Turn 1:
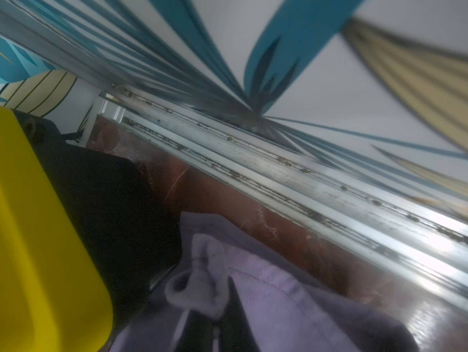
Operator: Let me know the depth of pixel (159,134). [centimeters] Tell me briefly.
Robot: That's 26.2 centimetres.
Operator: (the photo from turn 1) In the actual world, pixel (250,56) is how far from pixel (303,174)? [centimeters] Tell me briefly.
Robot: That's roughly 16.6 centimetres.
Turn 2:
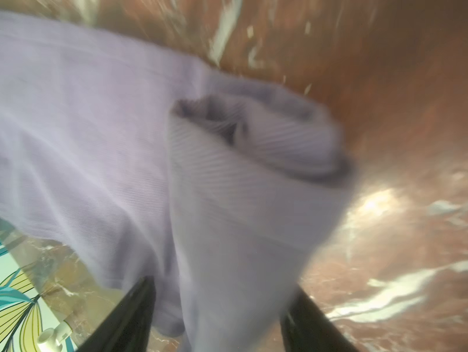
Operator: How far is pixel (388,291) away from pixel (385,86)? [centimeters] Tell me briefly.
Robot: About 11.3 centimetres.
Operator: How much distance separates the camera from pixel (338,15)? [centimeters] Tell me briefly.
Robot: I'd say 9.5 centimetres.
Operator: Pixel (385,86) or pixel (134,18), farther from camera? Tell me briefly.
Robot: It's pixel (134,18).
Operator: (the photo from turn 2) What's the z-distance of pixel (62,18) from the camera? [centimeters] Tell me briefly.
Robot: Maybe 13.7 centimetres.
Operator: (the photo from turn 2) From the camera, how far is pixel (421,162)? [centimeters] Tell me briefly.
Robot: About 10.4 centimetres.
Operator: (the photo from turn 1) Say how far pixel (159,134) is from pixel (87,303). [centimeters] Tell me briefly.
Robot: Around 20.8 centimetres.
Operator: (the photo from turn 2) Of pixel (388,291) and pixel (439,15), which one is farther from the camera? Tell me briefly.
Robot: My answer is pixel (388,291).
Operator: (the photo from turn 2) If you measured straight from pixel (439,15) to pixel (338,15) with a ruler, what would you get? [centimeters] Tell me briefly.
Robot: It's about 3.6 centimetres.
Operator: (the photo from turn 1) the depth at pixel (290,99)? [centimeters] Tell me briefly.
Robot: 11.1 centimetres or so.
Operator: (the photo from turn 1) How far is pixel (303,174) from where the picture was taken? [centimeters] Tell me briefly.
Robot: 22.9 centimetres or so.
